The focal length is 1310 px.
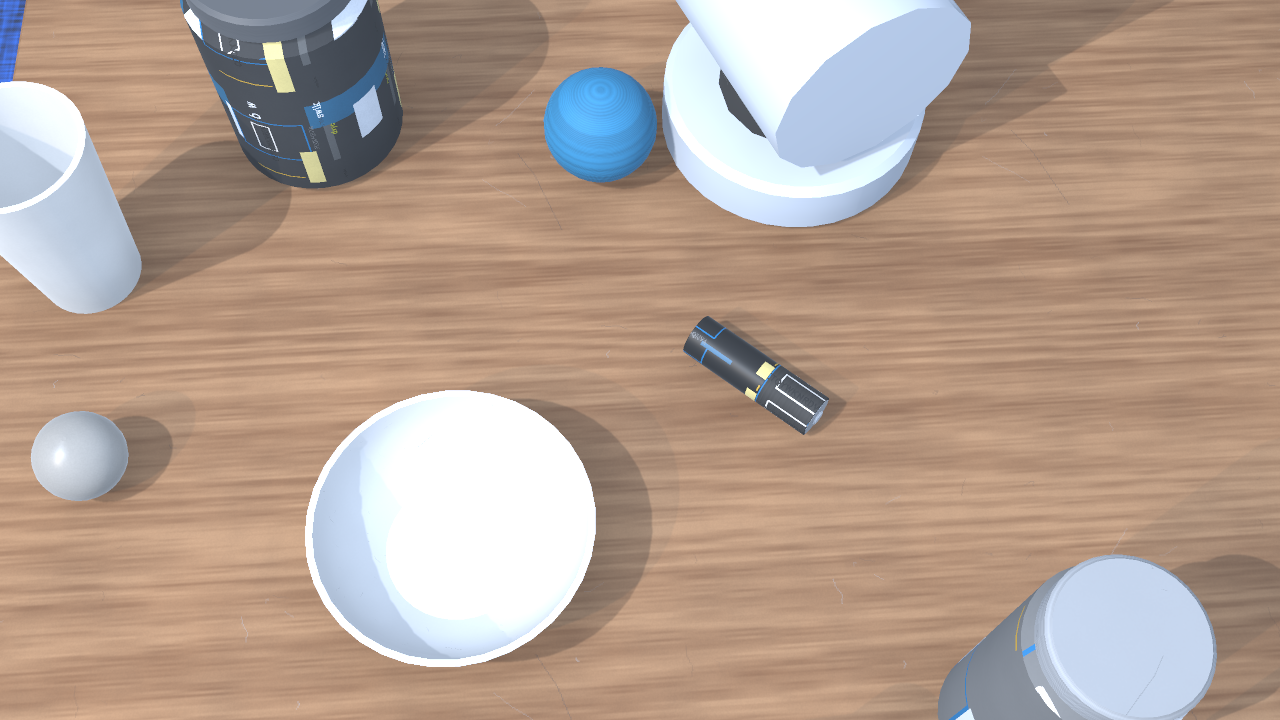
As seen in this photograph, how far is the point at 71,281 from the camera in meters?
0.60

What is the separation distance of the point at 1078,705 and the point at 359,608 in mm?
292

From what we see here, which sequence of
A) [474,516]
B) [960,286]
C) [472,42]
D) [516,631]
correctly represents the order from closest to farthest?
1. [516,631]
2. [474,516]
3. [960,286]
4. [472,42]

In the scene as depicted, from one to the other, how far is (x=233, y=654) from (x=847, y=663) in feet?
0.87

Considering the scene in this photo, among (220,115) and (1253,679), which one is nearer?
(1253,679)

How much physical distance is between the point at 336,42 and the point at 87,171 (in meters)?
0.12

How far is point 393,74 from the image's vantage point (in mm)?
653

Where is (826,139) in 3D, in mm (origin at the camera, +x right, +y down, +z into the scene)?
(86, -102, 607)

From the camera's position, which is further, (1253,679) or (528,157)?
(528,157)

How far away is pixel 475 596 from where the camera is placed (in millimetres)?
576

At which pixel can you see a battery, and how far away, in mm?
(755, 375), 608 mm

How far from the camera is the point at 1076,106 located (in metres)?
0.70

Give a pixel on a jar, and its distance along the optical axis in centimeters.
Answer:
(1090,650), 42.4 centimeters

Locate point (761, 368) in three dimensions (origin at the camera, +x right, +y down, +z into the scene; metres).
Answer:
(0.056, 0.004, 0.608)

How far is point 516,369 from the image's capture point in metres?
0.63

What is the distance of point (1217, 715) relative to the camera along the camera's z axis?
1.853ft

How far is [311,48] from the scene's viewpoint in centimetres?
57.3

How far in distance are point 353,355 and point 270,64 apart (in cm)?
14.1

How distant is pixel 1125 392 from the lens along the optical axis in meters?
0.63
